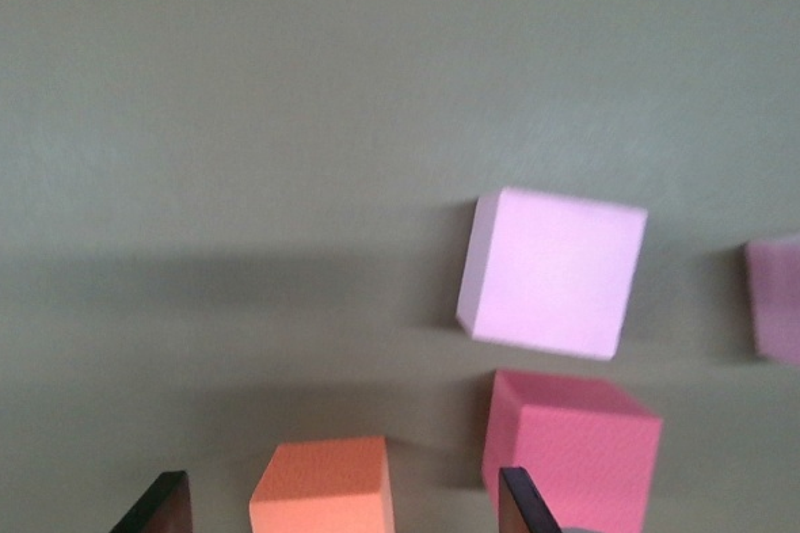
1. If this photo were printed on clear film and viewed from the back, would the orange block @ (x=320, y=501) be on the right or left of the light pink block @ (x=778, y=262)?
right
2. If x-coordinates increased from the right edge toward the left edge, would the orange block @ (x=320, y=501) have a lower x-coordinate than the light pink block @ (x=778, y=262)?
no
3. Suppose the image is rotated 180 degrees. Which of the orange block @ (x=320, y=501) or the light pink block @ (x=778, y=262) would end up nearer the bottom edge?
the light pink block
